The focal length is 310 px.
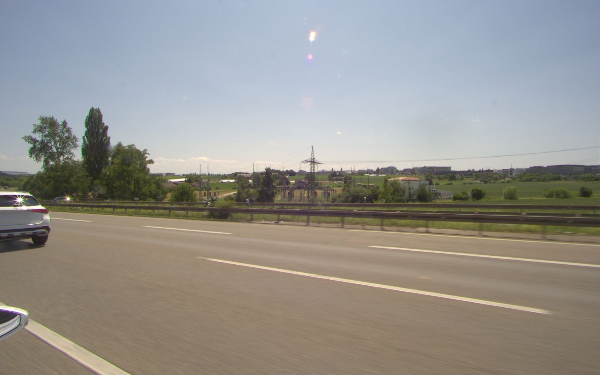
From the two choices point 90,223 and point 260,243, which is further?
point 90,223

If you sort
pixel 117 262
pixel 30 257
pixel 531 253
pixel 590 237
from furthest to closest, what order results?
pixel 590 237, pixel 531 253, pixel 30 257, pixel 117 262

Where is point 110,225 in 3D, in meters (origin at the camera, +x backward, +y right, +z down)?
(-15.75, -9.74, 1.59)

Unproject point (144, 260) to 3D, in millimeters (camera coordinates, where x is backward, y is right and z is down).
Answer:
(-7195, -3648, 1522)

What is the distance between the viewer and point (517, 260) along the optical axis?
731 centimetres

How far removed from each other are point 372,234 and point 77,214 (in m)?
23.6

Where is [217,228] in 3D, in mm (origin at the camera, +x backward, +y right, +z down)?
(-14144, -3811, 1575)

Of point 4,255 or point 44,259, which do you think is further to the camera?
point 4,255

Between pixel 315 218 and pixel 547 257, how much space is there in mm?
11578

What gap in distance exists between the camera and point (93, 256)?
25.1 ft

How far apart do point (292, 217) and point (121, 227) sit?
29.2 feet

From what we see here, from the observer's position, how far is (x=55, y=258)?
7.46 meters

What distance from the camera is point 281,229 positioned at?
46.2ft

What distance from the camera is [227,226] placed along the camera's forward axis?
15.2 m

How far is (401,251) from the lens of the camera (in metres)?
8.34

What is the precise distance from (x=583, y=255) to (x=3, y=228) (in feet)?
47.9

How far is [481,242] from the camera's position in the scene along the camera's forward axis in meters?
10.1

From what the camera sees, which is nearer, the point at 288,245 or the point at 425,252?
the point at 425,252

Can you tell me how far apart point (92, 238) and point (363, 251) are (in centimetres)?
929

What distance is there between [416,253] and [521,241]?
16.4ft

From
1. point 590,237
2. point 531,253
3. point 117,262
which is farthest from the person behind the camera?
point 590,237

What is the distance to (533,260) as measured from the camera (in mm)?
7247

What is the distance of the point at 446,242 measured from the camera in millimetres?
10083
